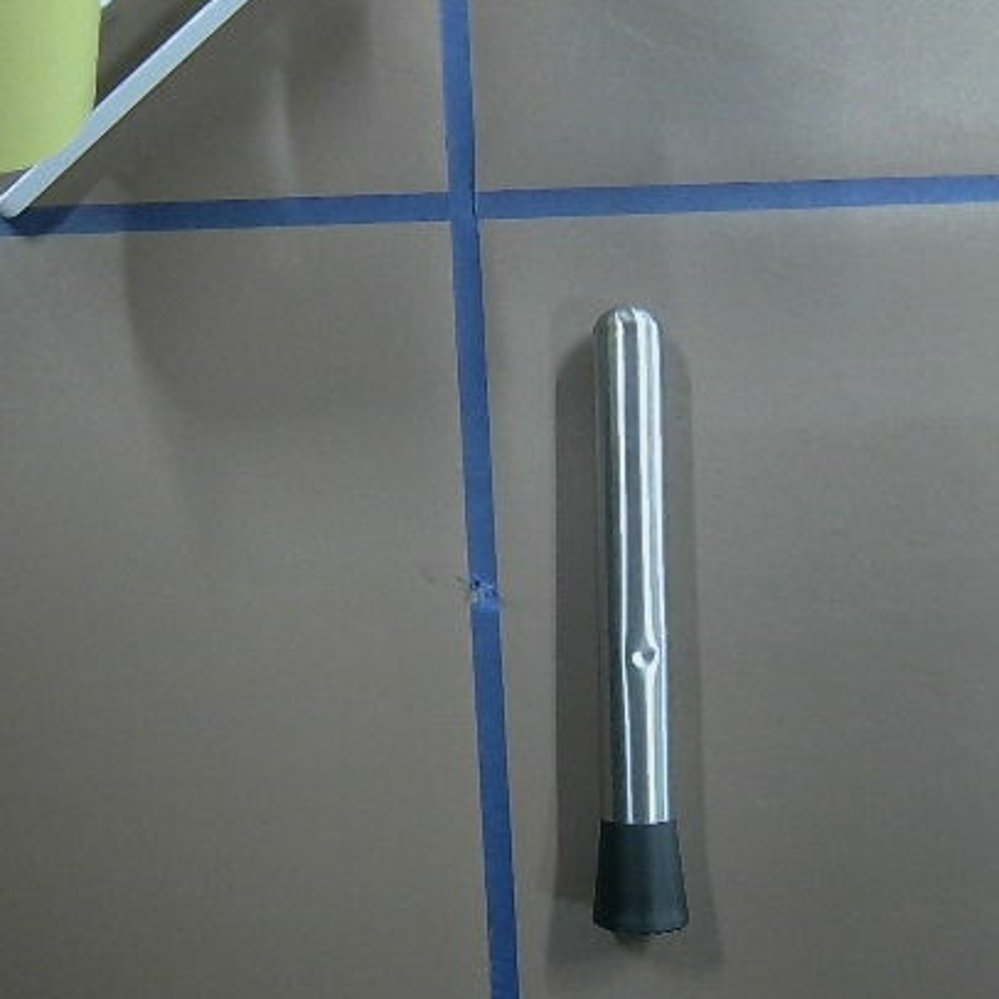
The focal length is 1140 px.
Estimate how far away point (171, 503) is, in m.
0.39
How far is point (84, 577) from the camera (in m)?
0.39
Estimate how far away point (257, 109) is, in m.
0.39
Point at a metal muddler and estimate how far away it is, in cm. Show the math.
Location: (636, 857)
Opposite edges: (640, 311), (640, 933)
Size in the image = 933 - 311 = 622 px
Real size ≈ 20.5 cm
Depth = focal length * real size / size in the image = 1140 * 20.5 / 622 = 37.6 cm
